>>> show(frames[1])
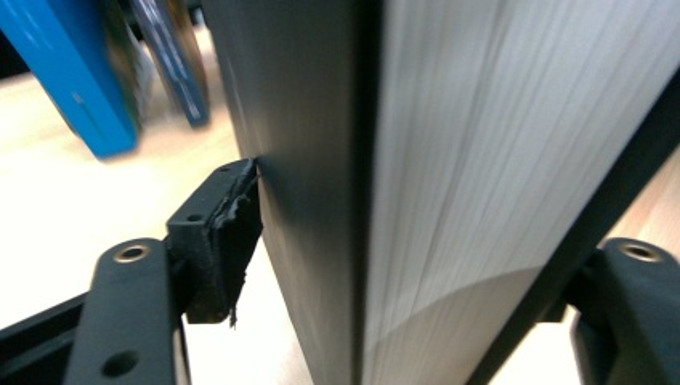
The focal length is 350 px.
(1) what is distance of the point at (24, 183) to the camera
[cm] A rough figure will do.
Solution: 24 cm
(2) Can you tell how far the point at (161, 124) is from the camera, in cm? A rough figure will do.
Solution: 30 cm
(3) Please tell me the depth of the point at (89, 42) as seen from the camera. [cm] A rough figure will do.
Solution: 23 cm
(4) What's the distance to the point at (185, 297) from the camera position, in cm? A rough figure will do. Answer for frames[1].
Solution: 8 cm
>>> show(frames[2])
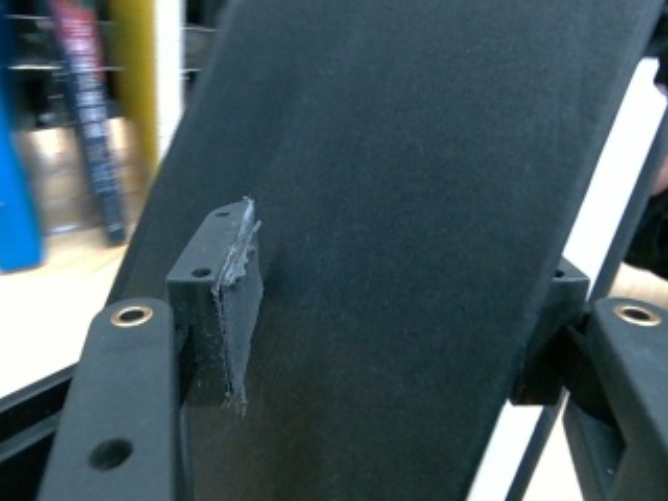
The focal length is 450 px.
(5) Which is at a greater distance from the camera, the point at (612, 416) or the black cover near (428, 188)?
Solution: the black cover near (428, 188)
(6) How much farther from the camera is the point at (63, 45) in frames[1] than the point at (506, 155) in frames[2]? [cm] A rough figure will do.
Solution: 13 cm
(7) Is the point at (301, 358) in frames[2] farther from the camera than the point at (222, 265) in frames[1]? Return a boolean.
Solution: true
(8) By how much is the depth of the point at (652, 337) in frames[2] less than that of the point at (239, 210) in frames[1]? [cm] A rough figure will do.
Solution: 2 cm
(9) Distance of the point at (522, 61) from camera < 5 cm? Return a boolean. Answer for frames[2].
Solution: false
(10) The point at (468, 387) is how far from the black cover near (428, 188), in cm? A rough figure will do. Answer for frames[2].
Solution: 4 cm
